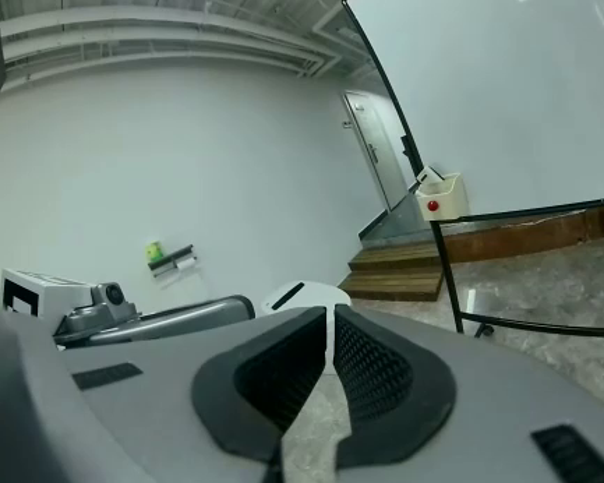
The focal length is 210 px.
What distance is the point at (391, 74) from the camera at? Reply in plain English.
The point at (391, 74) lies at roughly 0.49 metres from the camera.

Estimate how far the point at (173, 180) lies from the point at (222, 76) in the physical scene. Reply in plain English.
Taking depth into account, the point at (222, 76) and the point at (173, 180) are 1.10 metres apart.

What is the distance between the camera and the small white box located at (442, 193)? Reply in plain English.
The distance between the lens and the small white box located at (442, 193) is 0.47 metres.

